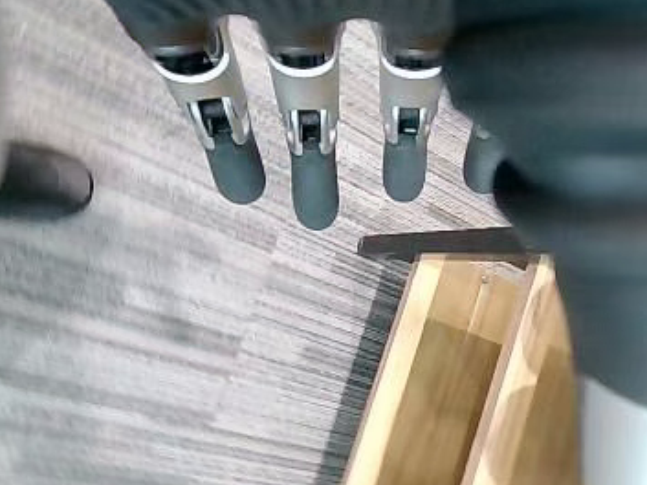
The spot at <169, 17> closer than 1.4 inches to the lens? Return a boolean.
False
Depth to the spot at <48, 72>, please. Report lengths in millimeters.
Roughly 540 millimeters.
